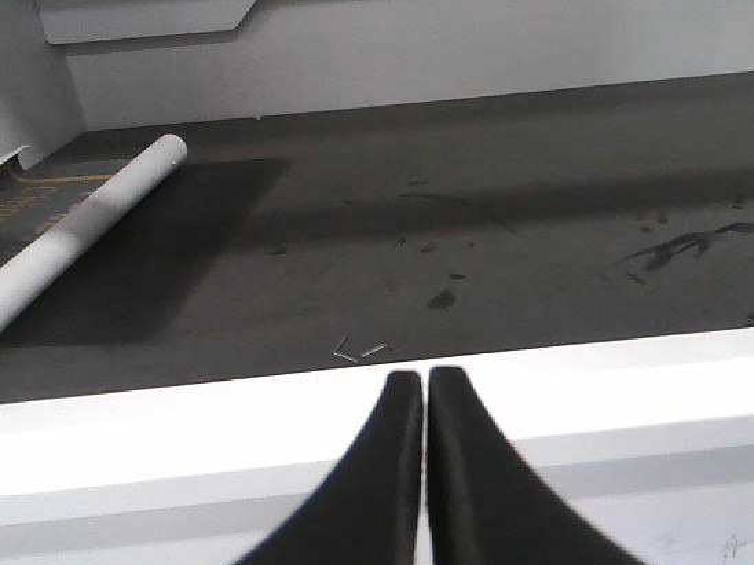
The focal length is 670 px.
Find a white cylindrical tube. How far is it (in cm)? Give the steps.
Location: (57, 249)
Edge pixels: (70, 213), (95, 240)
Size in pixels = √((95 - 70)² + (240 - 213)²) = 37 px
Real size ≈ 3.0 cm
Depth = focal length × real size / size in pixels = 670 × 3.0 / 37 = 54.3 cm
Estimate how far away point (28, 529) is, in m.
0.32
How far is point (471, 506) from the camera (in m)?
0.07
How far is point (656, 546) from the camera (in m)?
0.36
